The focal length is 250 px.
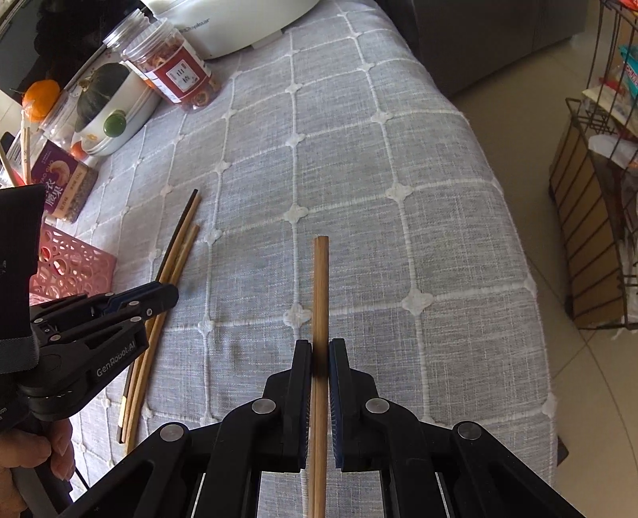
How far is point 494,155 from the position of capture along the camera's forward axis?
18.45 inches

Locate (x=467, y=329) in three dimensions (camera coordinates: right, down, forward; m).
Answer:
(0.079, 0.033, 0.140)

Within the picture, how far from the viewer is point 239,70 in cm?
28.9

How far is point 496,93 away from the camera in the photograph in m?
0.496

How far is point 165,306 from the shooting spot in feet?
0.636

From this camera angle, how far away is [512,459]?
0.165 feet

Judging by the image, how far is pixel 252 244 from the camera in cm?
20.7

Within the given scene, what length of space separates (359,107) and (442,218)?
0.119 metres

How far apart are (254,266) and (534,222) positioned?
48.8 centimetres

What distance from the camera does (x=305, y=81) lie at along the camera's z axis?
0.796ft

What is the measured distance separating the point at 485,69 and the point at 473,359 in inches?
25.23

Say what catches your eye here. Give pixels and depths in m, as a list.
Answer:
- white appliance (231, 24): 0.248 m

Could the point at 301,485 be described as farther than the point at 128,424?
No

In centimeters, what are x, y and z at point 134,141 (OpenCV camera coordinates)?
(-26.0, -17.7, 32.2)

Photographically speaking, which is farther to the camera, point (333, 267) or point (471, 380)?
point (333, 267)

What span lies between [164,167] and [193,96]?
0.293 ft

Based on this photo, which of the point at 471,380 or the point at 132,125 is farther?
the point at 132,125

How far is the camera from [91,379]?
0.313ft
